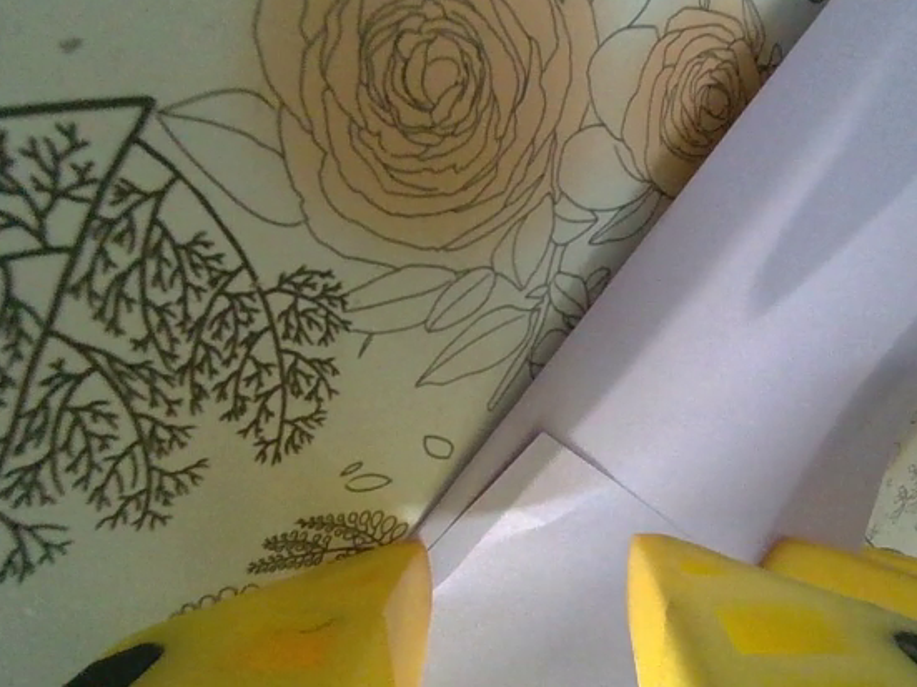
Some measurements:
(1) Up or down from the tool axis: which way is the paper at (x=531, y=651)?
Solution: You'd move down.
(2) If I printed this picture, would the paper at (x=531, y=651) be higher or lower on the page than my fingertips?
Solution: The paper at (x=531, y=651) is lower in the picture.
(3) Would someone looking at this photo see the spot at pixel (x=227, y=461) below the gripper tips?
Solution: No.
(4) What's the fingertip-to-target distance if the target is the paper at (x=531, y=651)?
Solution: It's 1.3 inches.
